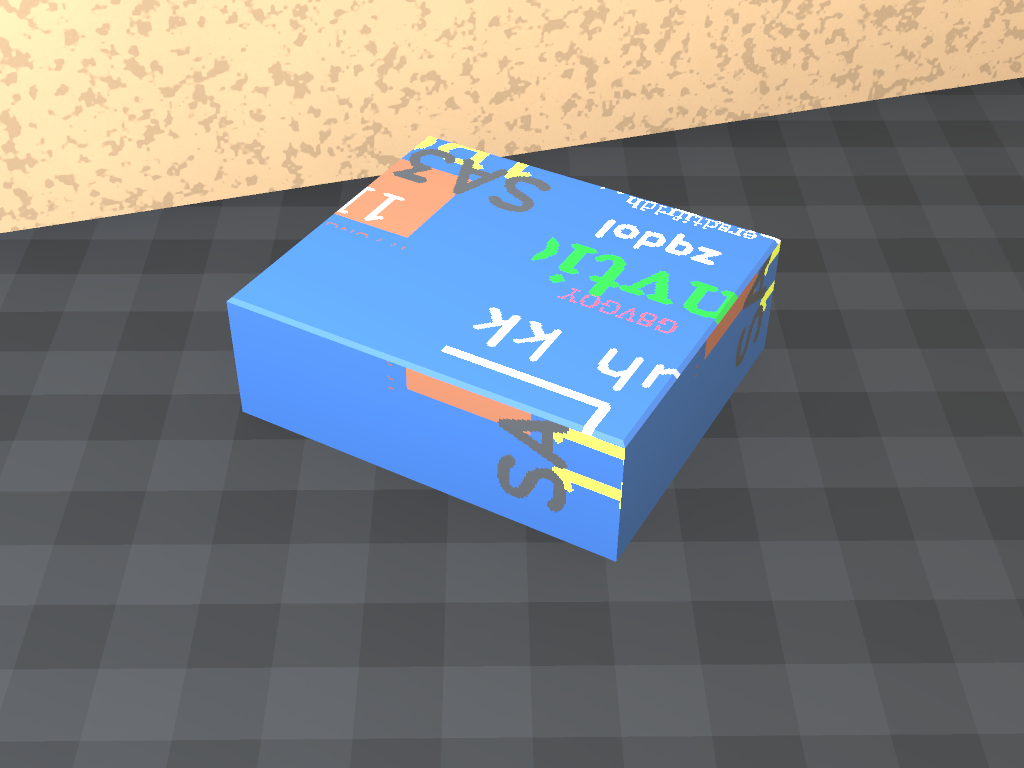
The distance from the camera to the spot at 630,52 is thirty-five centimetres.
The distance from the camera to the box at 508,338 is twenty-six centimetres.
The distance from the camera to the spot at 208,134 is thirty-three centimetres.
